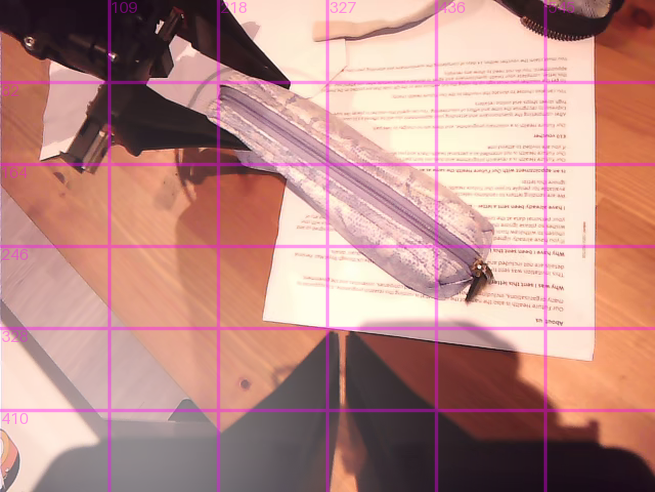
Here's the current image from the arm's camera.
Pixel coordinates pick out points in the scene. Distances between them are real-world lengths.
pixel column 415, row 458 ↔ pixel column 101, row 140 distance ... 28 cm.
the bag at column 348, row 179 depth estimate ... 28 cm.
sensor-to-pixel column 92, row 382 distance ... 118 cm.
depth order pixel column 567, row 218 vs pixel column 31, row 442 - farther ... Pixel column 31, row 442.
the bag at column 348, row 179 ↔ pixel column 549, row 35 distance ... 18 cm.
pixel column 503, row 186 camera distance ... 31 cm.
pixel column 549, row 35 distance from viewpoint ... 33 cm.
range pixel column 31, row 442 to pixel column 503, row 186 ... 39 cm.
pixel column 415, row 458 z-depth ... 6 cm.
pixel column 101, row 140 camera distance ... 28 cm.
